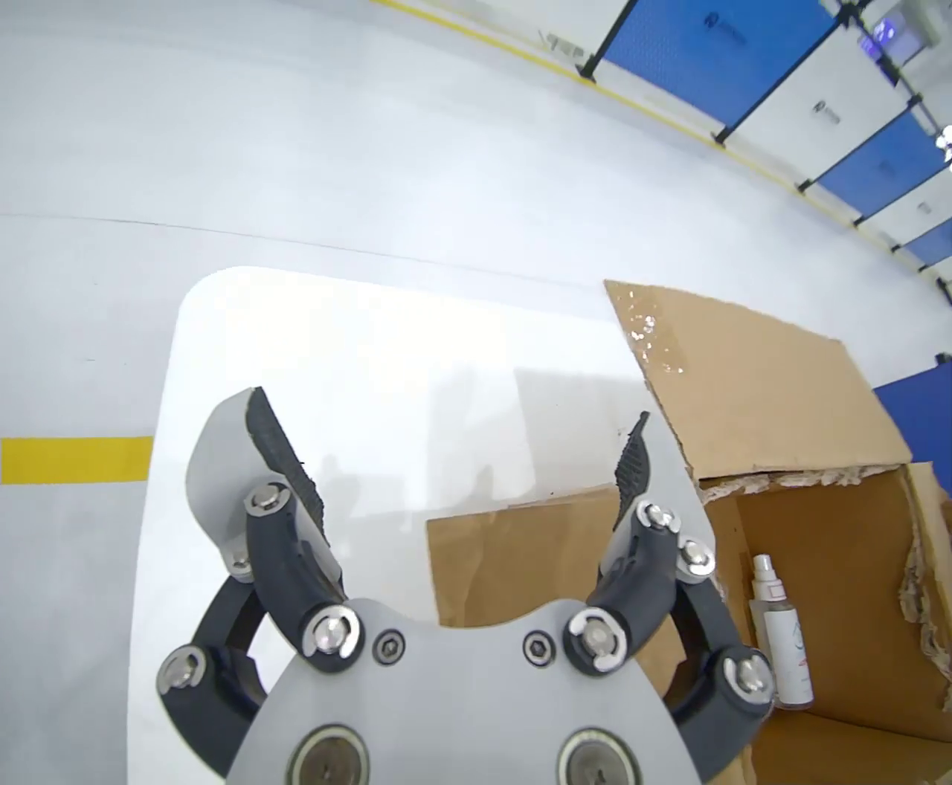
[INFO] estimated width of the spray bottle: 40 millimetres.
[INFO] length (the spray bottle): 143 millimetres.
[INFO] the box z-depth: 199 millimetres.
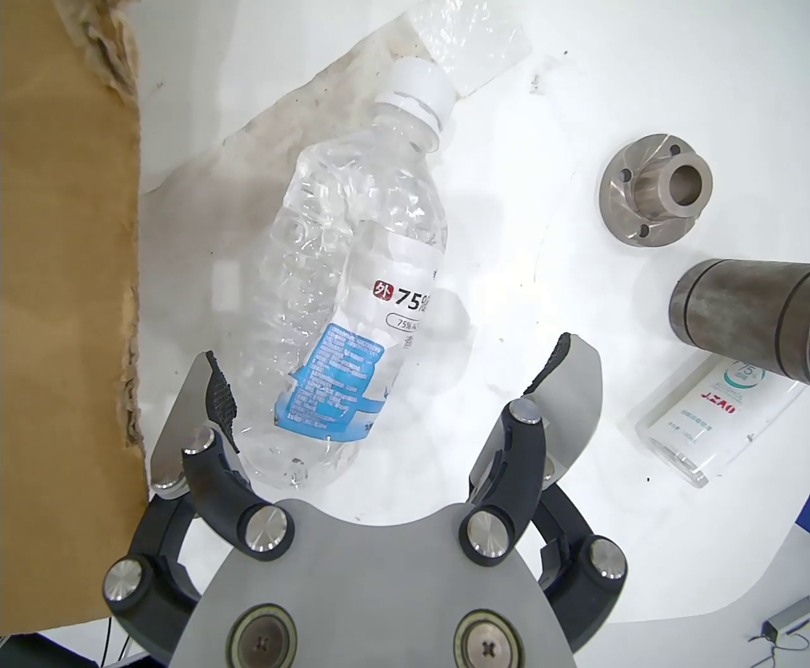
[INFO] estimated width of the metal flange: 50 millimetres.
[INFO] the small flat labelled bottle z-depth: 152 millimetres.
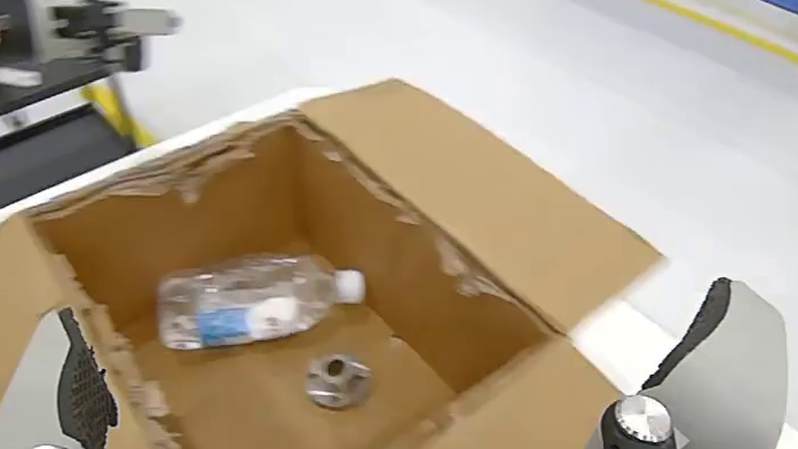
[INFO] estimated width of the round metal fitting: 55 millimetres.
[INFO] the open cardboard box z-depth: 439 millimetres.
